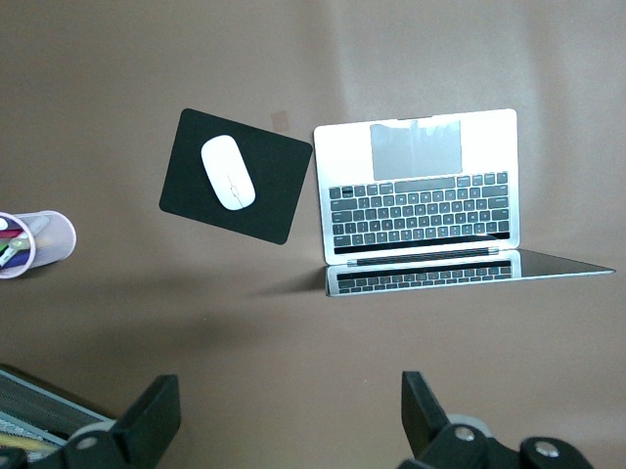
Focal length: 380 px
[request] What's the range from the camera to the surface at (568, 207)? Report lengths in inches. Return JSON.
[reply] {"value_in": 22.9}
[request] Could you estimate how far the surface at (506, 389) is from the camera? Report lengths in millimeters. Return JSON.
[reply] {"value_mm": 619}
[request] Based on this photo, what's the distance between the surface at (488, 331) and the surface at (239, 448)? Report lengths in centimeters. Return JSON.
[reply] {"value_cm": 45.9}
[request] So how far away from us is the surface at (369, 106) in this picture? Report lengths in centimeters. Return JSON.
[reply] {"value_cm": 56.6}
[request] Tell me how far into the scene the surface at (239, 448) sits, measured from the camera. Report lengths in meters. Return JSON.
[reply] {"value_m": 0.639}
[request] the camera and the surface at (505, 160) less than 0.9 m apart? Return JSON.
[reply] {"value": true}
